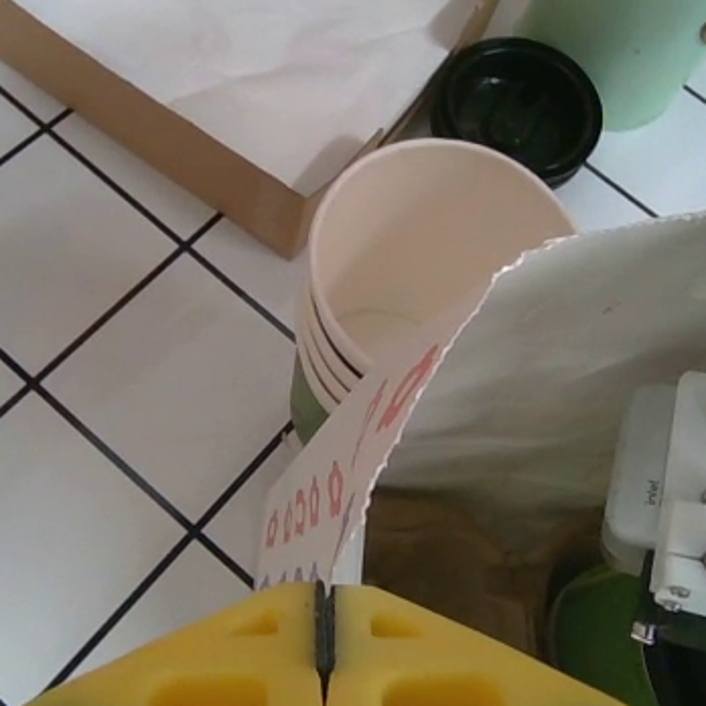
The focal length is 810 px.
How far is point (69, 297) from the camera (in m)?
0.383
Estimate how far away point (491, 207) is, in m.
0.268
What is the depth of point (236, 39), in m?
0.413
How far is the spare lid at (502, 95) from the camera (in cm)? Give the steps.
Real size ≈ 9.2 cm
Endpoints: (442, 70), (599, 137)
Size in pixels = √((599 - 442)² + (137 - 70)²) = 171 px
Distance = focal length × real size / size in pixels = 810 × 9.2 / 171 = 43.6 cm
